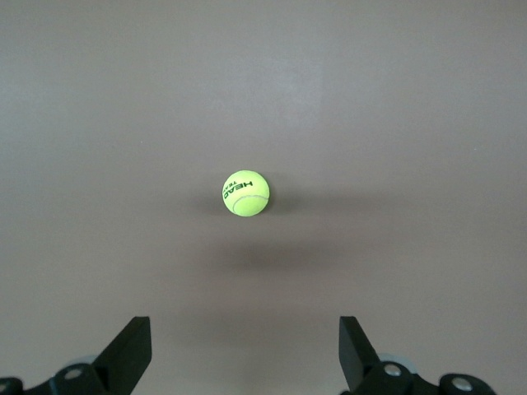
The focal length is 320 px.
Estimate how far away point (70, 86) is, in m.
0.474
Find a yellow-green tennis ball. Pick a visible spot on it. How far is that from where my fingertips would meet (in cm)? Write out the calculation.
Where the fingertips would meet: pixel (246, 321), depth ≈ 16.4 cm
Yellow-green tennis ball: pixel (245, 189), depth ≈ 43.1 cm
Ahead = object depth − fingertip depth = 43.1 − 16.4 = 26.7 cm
Right of the fingertips ≈ -1.7 cm
Down from the fingertips ≈ -7.8 cm
Distance = √(ahead² + right² + down²) = √(26.7² + (-1.7)² + (-7.8)²) = 27.9 cm
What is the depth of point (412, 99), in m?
0.450
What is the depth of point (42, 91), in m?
0.478
